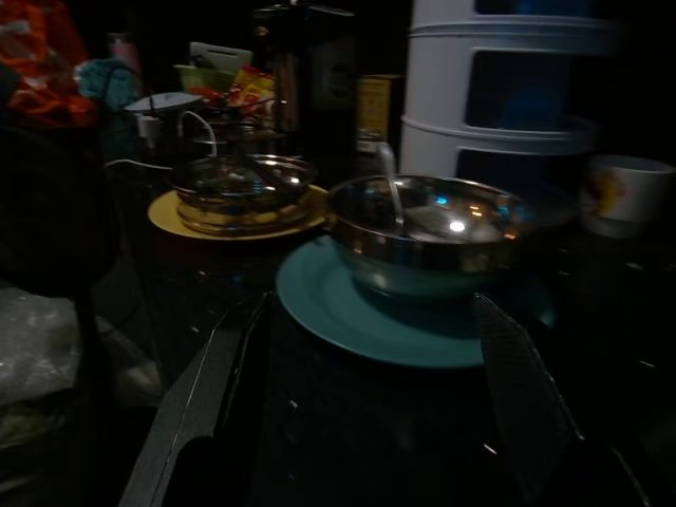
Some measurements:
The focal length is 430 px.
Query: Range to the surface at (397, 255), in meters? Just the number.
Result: 0.287
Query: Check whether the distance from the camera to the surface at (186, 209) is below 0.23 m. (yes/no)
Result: No.
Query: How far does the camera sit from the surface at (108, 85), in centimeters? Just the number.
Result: 124.2
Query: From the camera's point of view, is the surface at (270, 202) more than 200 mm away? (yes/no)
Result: Yes.
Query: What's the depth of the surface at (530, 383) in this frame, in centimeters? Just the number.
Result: 8.1
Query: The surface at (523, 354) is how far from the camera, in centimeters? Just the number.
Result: 8.5
